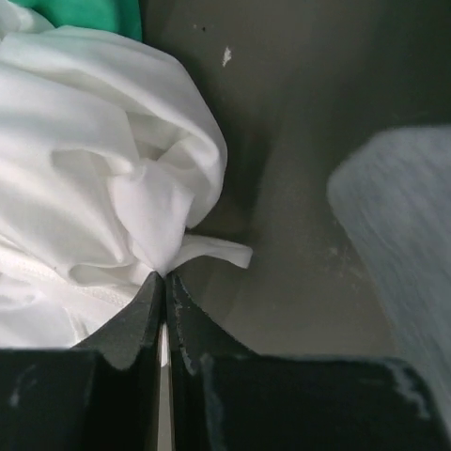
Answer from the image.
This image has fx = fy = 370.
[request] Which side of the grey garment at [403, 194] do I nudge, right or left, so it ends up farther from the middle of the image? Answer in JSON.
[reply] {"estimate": "left"}
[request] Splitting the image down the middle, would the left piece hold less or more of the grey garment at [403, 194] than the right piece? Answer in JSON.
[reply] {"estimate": "less"}
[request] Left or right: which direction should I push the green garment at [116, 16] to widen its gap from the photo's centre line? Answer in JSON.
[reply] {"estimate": "left"}
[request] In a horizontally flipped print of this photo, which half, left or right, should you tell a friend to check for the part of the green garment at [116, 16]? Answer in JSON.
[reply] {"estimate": "right"}
